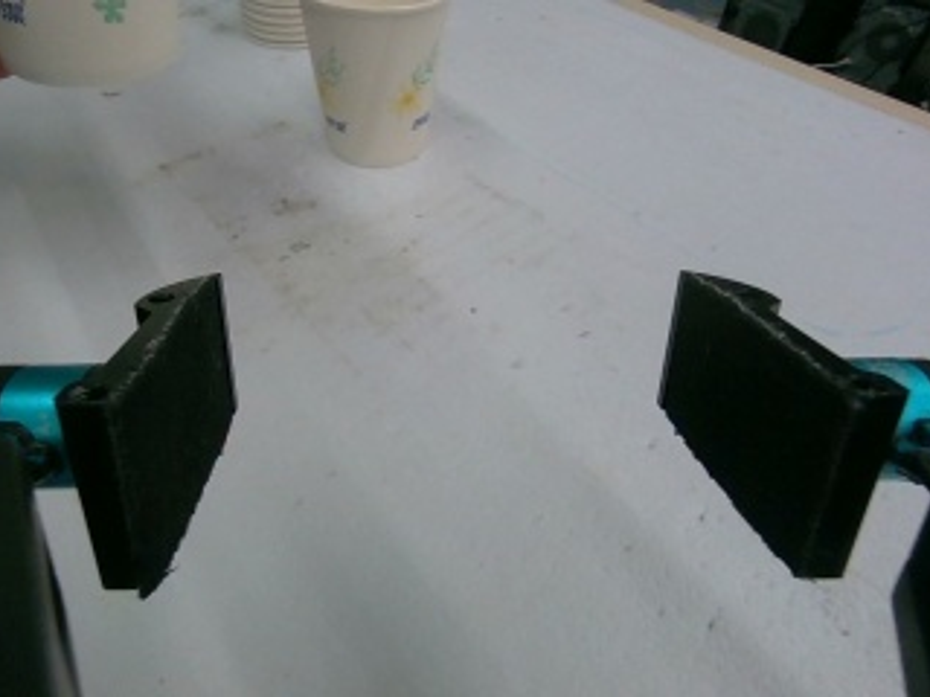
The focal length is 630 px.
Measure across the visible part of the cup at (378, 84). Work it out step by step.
Actual size ≈ 5.5 cm
Opposite edges: (318, 84), (434, 84)
Size in pixels = 434 - 318 = 116 px
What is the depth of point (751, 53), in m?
0.421
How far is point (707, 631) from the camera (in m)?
0.175
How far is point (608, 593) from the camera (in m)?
0.181
